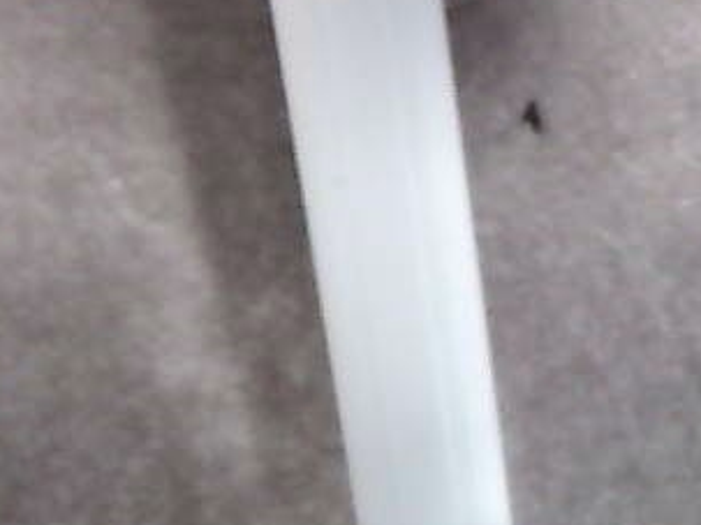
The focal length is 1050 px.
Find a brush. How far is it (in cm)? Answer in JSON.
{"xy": [399, 331], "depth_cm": 11.8}
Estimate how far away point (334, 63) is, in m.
0.111
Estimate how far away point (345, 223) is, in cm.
11.6
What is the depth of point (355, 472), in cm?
12.5
